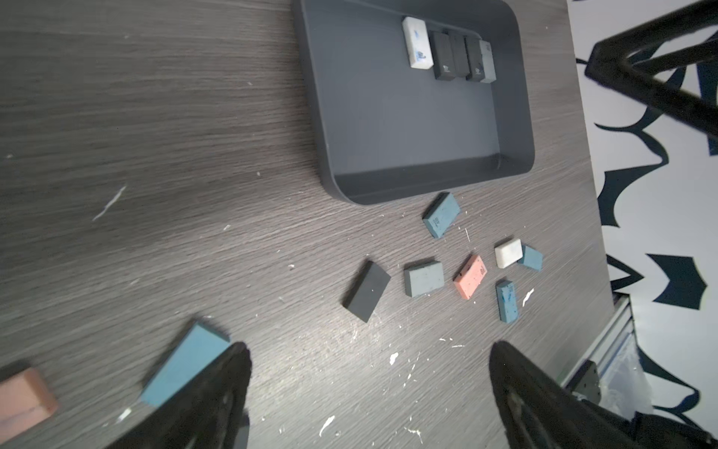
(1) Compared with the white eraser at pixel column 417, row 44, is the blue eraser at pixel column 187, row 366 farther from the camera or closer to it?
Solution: Closer.
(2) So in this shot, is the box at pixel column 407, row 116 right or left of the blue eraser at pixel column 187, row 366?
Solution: Right.
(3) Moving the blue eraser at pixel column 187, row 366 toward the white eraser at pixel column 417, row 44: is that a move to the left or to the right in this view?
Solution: Right.
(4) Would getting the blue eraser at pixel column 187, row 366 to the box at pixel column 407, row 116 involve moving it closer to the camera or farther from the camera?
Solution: Farther.
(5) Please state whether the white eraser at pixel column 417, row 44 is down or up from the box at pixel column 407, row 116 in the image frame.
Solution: Up.
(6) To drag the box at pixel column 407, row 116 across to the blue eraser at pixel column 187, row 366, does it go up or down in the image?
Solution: Down.
